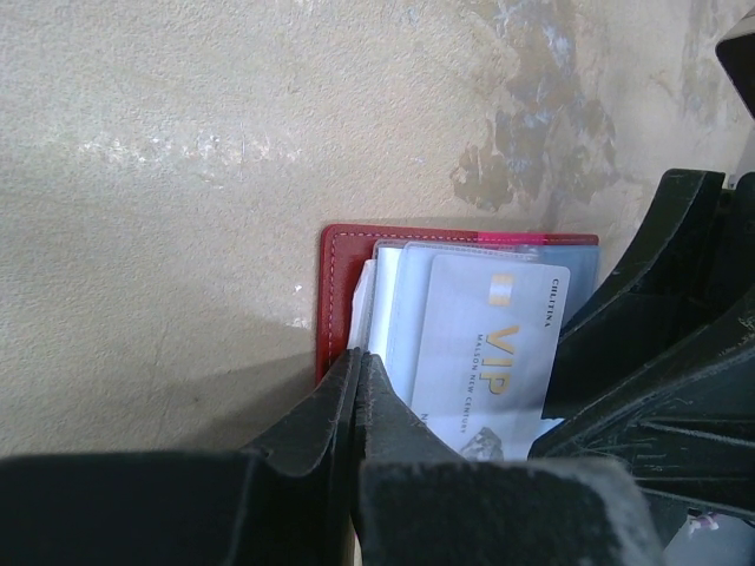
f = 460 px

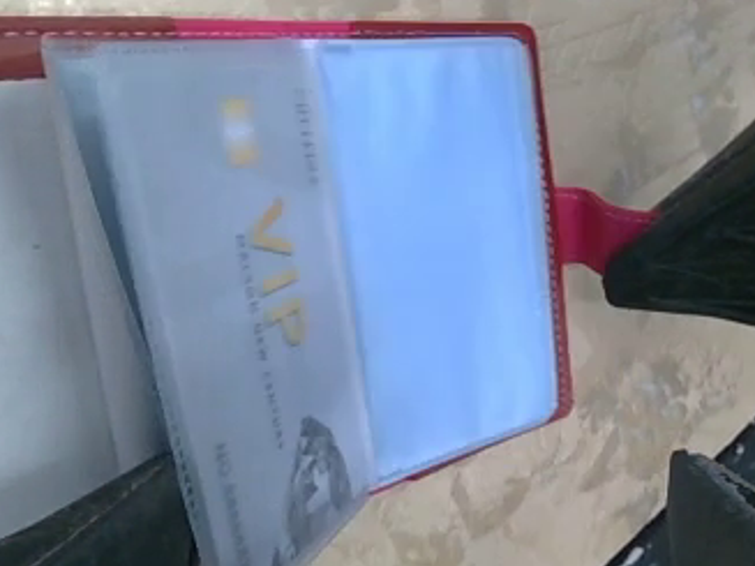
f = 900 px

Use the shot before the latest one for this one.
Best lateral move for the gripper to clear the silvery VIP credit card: left.
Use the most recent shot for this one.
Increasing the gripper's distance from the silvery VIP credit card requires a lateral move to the right.
